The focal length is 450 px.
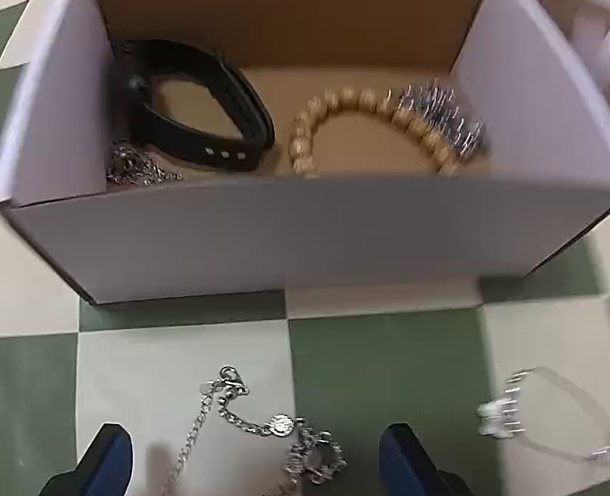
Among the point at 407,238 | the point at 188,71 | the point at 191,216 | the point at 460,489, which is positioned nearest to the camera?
the point at 460,489

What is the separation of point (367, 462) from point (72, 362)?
0.11 m

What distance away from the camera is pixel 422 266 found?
15.0 cm

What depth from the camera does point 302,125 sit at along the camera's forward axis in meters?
0.18

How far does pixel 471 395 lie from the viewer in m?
0.15

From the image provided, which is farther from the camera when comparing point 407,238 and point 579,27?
point 579,27

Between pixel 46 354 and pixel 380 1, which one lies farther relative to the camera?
pixel 380 1

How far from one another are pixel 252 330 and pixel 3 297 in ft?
0.32

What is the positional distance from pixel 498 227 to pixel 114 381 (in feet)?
0.44

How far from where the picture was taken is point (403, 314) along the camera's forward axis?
15.7cm

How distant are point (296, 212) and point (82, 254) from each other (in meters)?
0.06

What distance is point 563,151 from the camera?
138 millimetres

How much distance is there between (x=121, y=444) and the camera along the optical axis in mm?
98

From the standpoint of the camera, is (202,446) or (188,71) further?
(188,71)

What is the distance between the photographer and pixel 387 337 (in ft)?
0.50

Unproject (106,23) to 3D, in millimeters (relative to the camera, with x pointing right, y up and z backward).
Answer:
(-80, 99, -160)

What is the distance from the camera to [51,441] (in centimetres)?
12.3

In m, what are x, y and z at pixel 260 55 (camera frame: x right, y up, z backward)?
(-0.018, 0.090, -0.194)

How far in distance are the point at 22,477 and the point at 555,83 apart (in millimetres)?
235

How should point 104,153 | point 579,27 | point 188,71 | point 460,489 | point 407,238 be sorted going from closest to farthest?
point 460,489 → point 407,238 → point 104,153 → point 188,71 → point 579,27

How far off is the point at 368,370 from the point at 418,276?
3.8cm

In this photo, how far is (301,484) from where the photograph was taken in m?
0.13

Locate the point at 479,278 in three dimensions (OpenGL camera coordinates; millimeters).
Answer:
(69, -10, -167)
